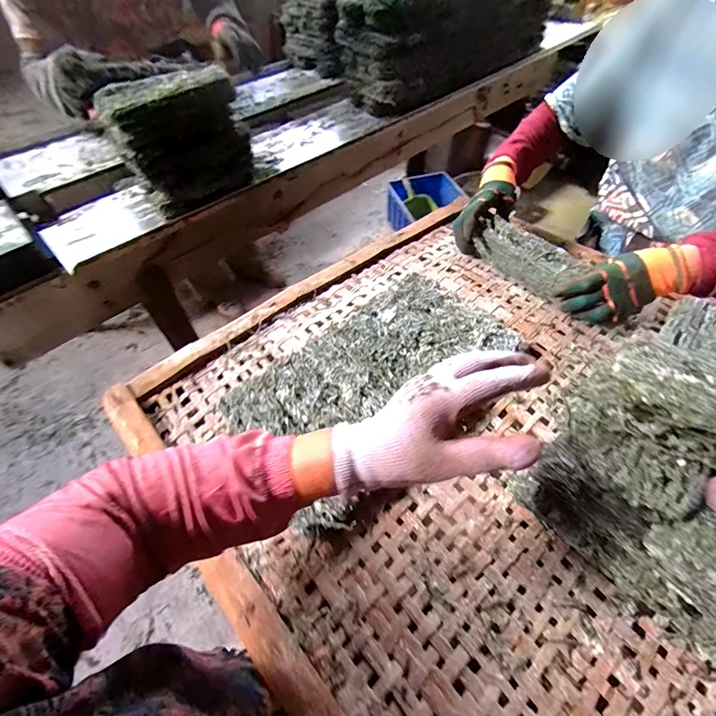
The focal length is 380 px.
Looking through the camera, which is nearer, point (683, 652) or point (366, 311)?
point (683, 652)

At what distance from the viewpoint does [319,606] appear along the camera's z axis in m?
0.362

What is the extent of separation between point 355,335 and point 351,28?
961 mm

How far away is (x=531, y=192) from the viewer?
8.112 ft

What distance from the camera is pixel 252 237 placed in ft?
3.603

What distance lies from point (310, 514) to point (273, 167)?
81.2 cm

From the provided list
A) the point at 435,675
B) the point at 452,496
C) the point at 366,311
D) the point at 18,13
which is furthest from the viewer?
the point at 18,13

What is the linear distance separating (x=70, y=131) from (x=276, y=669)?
1323mm

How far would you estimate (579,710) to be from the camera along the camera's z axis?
31.5cm

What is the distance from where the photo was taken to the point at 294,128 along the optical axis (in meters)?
1.063

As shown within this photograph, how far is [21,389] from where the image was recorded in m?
1.678

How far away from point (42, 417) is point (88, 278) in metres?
1.099

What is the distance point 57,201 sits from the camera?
35.30 inches

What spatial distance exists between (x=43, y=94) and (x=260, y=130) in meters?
0.467

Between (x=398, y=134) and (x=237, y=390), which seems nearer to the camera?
(x=237, y=390)

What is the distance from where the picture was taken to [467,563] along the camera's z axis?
382 millimetres

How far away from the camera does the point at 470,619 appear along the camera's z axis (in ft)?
1.162

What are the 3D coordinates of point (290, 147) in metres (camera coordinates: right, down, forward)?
(-0.177, -0.551, 0.986)

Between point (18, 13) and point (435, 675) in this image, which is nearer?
point (435, 675)

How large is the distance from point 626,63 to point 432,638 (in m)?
0.887

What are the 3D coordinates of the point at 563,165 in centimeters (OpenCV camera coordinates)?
(127.3, -119.2, 232.9)

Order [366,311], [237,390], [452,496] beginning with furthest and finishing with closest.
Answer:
[366,311] → [237,390] → [452,496]

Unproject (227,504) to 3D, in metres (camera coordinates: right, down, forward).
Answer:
(-0.093, 0.105, 0.270)
